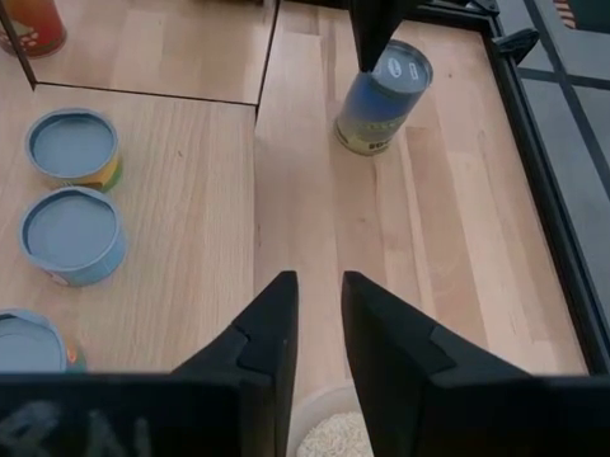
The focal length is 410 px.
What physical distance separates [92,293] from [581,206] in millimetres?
1909

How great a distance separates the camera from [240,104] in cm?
39.1

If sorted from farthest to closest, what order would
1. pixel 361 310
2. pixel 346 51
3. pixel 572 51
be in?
pixel 572 51 → pixel 346 51 → pixel 361 310

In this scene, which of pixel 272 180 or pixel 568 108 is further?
pixel 568 108

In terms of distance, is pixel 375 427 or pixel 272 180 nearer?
pixel 375 427

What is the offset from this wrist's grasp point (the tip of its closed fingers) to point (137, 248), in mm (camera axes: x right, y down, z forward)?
(-134, -3, 201)

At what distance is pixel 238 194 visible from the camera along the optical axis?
0.35 meters

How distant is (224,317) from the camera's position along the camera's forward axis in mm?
302

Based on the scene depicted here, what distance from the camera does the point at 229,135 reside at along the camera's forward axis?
1.222 feet

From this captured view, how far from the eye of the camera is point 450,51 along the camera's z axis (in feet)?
1.88

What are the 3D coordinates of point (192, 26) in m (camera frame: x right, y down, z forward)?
(-0.136, -0.244, 0.485)

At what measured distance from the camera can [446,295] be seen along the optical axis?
404 mm

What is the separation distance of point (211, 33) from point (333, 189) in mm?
248

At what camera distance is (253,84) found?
1.528 ft

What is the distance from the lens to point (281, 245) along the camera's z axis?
1.271 feet

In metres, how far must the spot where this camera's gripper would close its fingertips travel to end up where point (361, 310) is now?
0.02

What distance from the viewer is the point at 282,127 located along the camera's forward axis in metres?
0.45

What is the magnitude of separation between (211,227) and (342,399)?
17.7 centimetres

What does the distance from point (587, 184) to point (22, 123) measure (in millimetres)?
2015

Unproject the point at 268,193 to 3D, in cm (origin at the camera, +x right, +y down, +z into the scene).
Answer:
(-3.6, -3.5, 40.8)

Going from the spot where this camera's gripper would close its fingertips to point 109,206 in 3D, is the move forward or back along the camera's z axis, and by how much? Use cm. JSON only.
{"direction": "forward", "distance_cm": 17.5}

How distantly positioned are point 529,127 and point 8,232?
0.56m

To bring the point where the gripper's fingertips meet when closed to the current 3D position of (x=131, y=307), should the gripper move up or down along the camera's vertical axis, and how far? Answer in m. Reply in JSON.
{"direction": "down", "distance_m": 0.039}

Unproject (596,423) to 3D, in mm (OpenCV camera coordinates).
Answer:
(25, 17, 36)

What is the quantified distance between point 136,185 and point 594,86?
2.45 metres

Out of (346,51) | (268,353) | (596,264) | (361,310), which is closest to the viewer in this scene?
(268,353)

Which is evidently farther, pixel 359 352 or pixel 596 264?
pixel 596 264
